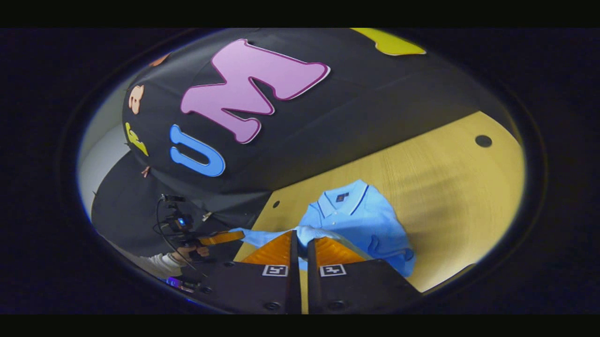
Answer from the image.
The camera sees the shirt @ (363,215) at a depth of 12.1 inches.
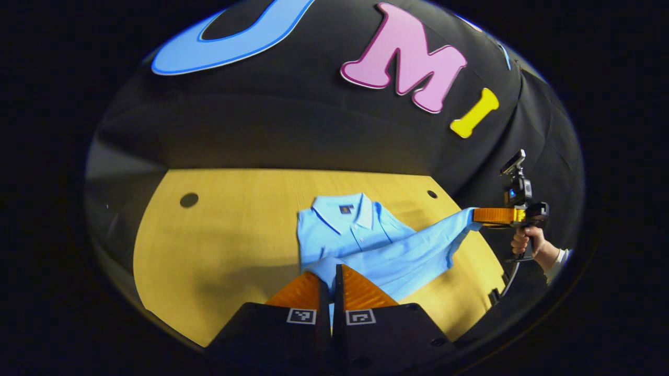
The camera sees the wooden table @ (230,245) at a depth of 10.4 inches.
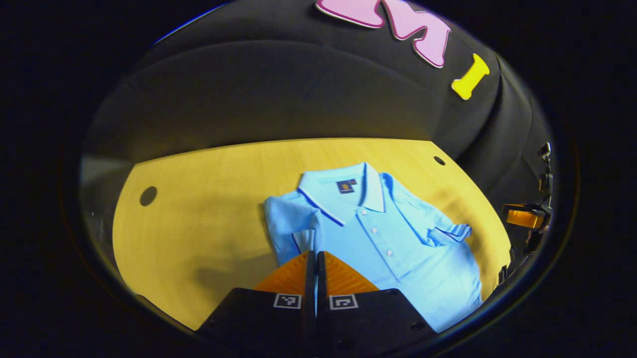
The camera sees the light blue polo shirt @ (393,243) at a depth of 8.5 inches.
